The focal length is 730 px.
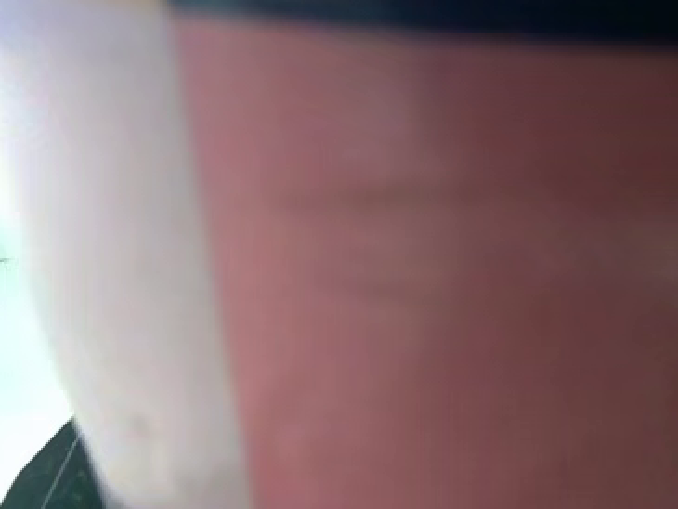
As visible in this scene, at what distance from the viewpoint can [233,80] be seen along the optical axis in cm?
6.0

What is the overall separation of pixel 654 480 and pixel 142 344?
0.140 feet

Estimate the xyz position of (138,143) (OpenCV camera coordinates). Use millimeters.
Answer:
(-17, -9, 63)

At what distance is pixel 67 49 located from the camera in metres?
0.067

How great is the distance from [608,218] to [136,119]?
40mm

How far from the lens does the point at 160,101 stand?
6.2 cm

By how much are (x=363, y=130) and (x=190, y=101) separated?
1.5cm

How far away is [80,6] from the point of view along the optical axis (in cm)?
6.6

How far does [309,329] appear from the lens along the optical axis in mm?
57

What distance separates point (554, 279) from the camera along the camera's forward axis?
0.054m

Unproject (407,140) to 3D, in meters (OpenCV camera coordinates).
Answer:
(0.005, -0.009, 0.056)

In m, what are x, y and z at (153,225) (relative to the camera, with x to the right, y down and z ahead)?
(-0.015, -0.002, 0.063)

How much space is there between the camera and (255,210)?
5.9cm

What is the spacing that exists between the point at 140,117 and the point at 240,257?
15 mm

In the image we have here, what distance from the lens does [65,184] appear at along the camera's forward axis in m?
0.068

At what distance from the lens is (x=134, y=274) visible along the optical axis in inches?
2.53

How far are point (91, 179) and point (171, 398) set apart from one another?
0.067 ft
